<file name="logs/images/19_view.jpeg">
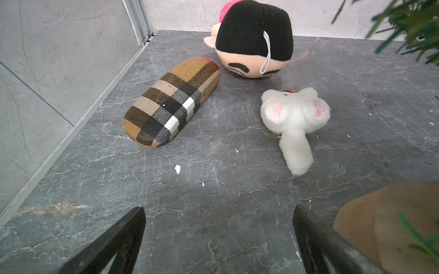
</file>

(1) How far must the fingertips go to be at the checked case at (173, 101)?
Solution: 14 cm, roughly.
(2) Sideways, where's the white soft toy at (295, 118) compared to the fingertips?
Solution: Looks like 8 cm to the right.
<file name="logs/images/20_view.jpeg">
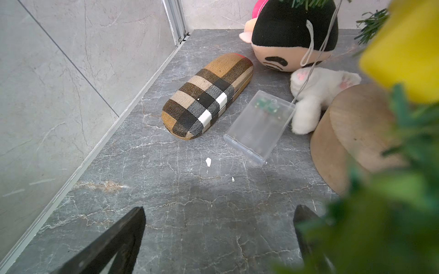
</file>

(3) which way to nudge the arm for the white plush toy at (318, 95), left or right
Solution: Right.
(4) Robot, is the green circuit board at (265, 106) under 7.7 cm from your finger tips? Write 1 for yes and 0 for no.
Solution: 0
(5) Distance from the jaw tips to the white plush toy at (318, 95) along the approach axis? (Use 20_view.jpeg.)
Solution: The white plush toy at (318, 95): 11 cm.
